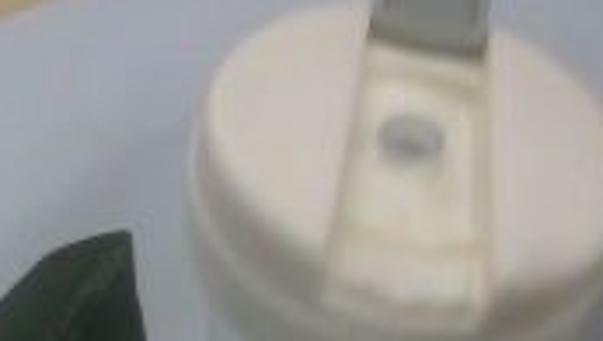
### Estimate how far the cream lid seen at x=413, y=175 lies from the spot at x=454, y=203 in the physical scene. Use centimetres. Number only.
0.8

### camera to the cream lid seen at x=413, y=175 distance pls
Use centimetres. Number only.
12.5

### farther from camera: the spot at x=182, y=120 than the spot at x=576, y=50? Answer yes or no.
no

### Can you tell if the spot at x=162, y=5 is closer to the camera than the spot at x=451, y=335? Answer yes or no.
no

